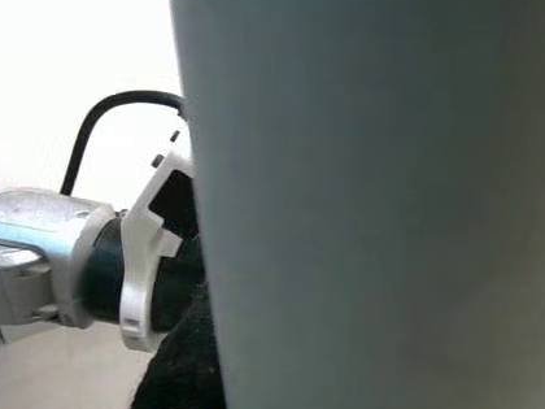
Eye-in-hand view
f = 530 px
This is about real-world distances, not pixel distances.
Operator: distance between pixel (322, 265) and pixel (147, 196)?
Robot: Approximately 14.7 cm.
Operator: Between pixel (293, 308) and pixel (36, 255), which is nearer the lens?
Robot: Looks like pixel (293, 308).
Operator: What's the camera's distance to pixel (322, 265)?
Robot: Close to 4.8 cm.
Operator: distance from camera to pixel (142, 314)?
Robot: Somewhere near 21.0 cm.
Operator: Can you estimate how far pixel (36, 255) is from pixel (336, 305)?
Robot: It comes to 20.8 cm.
